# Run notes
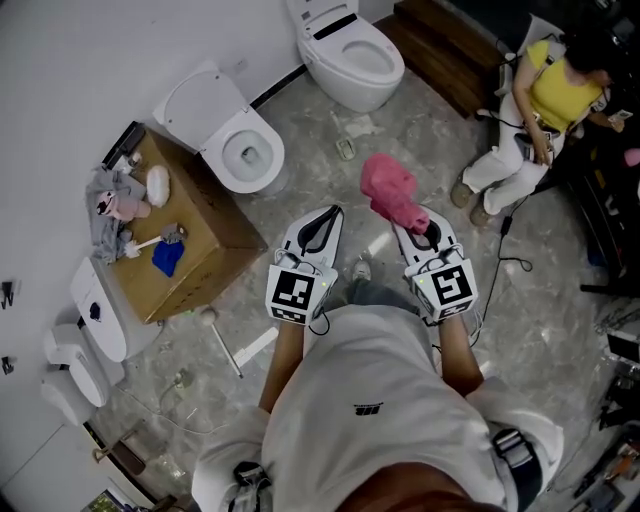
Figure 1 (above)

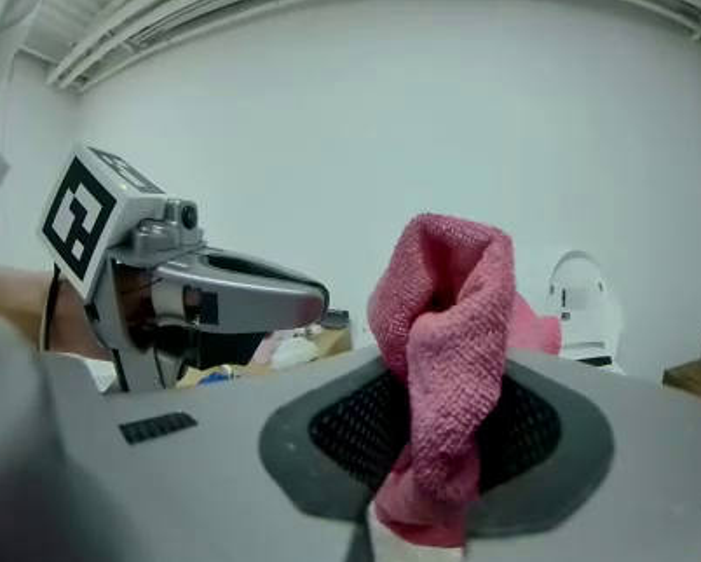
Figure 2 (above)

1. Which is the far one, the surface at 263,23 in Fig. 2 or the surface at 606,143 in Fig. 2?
The surface at 263,23 in Fig. 2
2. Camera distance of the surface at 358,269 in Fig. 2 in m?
1.354 m
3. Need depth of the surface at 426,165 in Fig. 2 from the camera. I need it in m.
1.138 m
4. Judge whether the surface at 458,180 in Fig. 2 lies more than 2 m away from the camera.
No
